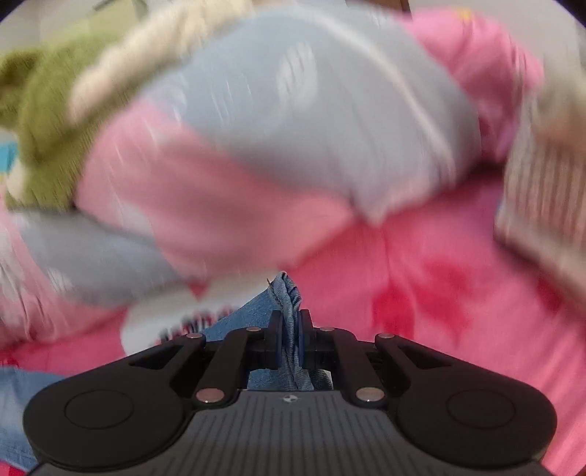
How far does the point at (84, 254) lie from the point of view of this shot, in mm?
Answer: 205mm.
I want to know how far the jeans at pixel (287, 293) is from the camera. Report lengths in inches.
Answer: 5.5in.
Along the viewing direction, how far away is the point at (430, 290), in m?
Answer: 0.207m.
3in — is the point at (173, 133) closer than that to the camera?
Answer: No.
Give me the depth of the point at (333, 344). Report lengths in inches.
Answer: 3.4in.
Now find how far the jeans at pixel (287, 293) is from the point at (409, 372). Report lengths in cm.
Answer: 8.6cm.
